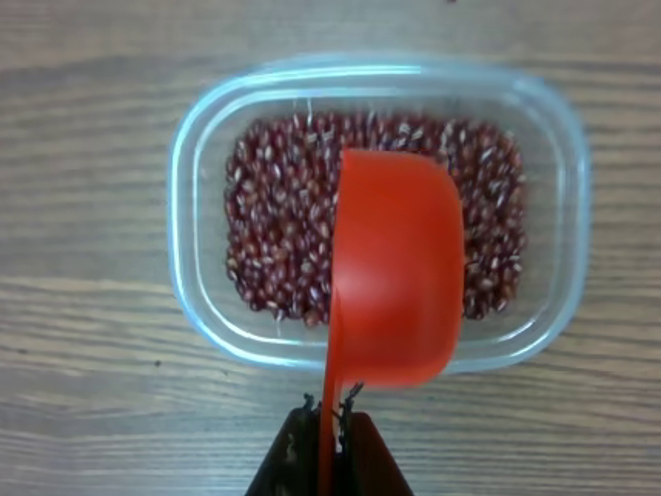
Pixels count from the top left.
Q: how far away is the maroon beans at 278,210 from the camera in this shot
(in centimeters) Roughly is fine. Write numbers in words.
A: twenty-two centimetres
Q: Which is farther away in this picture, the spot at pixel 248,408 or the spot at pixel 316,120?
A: the spot at pixel 248,408
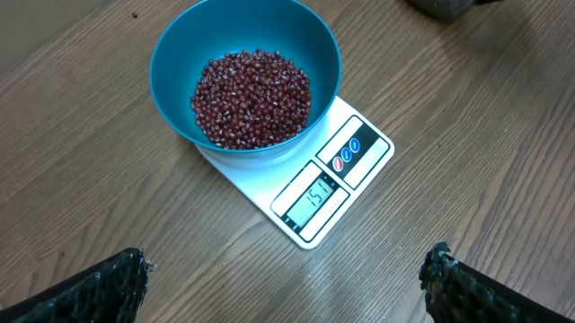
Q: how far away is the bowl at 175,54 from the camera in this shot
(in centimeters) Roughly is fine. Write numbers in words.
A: twenty-eight centimetres
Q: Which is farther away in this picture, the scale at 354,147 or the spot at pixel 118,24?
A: the spot at pixel 118,24
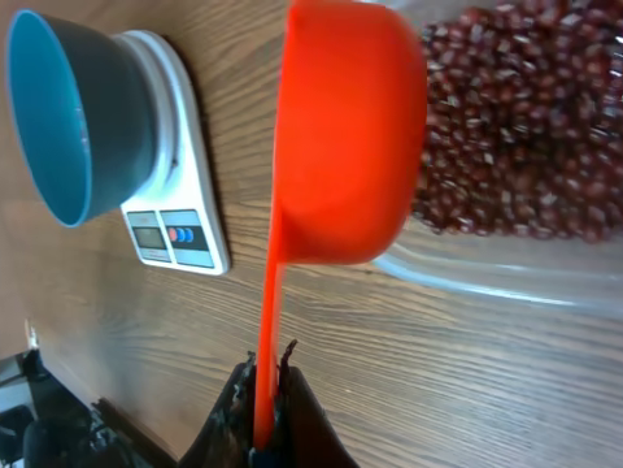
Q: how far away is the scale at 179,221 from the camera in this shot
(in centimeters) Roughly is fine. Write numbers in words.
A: thirty-eight centimetres
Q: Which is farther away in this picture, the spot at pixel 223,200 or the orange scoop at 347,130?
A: the spot at pixel 223,200
